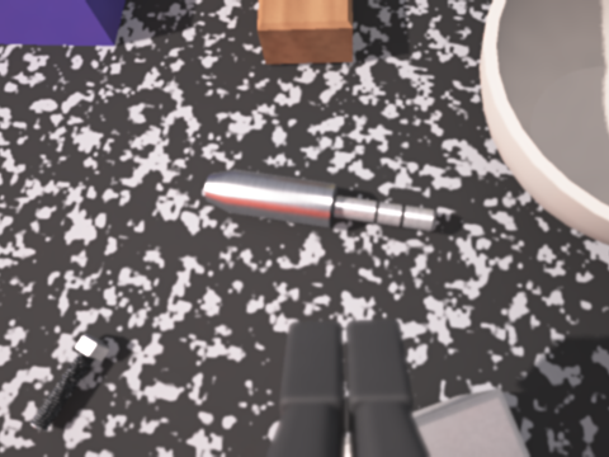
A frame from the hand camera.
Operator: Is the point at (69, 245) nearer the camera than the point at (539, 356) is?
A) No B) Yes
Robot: A)
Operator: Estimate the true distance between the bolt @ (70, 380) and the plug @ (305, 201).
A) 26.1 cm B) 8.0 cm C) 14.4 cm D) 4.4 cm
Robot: B)
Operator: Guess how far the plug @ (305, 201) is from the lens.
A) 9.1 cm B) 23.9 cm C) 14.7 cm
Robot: C)
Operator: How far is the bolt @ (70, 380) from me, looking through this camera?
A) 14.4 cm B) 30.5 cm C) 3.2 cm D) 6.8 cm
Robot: A)
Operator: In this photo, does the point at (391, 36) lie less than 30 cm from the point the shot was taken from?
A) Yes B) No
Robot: A)
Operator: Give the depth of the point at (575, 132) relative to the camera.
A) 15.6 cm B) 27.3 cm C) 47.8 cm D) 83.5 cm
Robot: A)
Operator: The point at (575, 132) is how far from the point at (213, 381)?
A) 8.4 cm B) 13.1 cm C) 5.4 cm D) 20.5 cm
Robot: B)
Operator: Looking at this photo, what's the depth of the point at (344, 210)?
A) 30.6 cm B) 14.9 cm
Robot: B)
